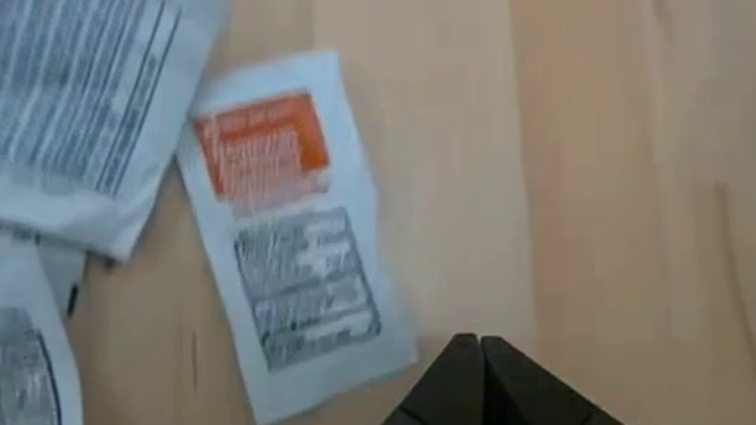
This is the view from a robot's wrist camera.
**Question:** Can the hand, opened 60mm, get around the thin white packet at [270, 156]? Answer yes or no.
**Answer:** yes

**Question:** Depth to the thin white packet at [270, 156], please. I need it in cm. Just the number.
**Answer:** 10.6

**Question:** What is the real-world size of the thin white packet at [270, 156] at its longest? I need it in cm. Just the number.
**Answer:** 6.2

